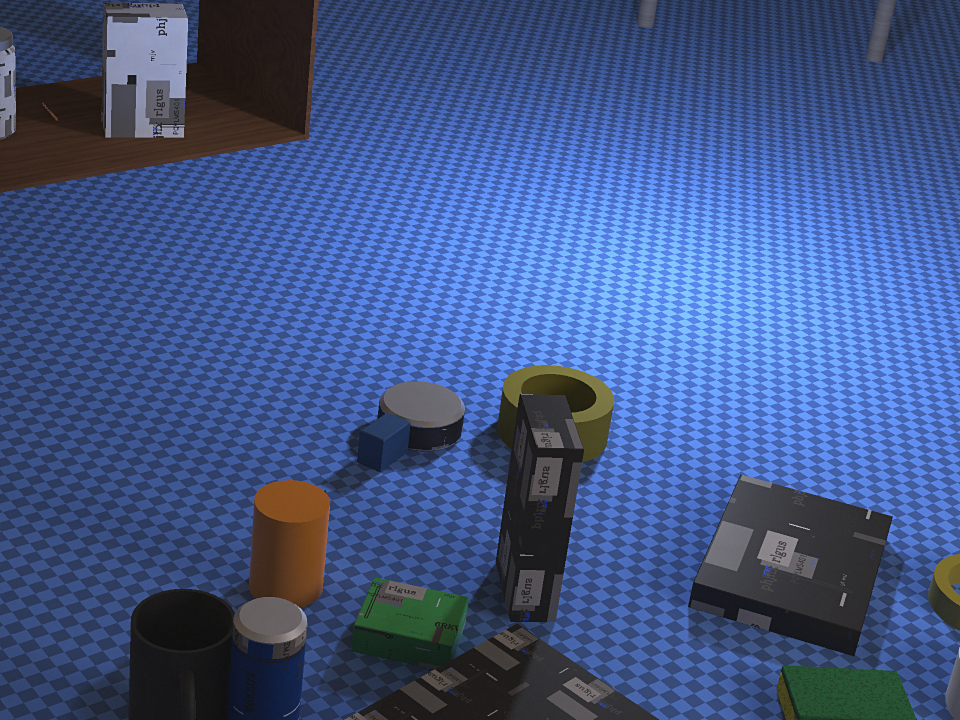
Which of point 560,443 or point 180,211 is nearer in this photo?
point 560,443

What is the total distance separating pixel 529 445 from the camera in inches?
59.03

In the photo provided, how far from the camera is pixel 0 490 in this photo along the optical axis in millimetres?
1643

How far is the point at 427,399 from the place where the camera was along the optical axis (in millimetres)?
1800

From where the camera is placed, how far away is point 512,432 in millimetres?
1796

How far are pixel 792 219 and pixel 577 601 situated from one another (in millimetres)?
938

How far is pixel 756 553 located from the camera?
1.64m

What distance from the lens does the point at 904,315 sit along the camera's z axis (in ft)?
7.12

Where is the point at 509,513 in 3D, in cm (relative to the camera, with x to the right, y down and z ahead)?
(2.5, 13.3, 157.4)

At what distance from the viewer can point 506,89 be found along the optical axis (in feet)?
8.80

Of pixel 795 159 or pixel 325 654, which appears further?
pixel 795 159

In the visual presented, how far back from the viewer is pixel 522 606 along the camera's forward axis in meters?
1.55

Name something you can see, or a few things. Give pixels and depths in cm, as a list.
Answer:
- box [792, 564]: 163.3 cm

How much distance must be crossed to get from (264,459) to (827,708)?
587mm

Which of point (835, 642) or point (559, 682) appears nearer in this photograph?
point (559, 682)

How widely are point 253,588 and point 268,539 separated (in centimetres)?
6.0

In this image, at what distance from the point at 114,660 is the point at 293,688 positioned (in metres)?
0.20

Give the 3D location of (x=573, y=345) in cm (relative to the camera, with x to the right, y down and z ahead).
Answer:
(10.3, -1.6, 200.8)
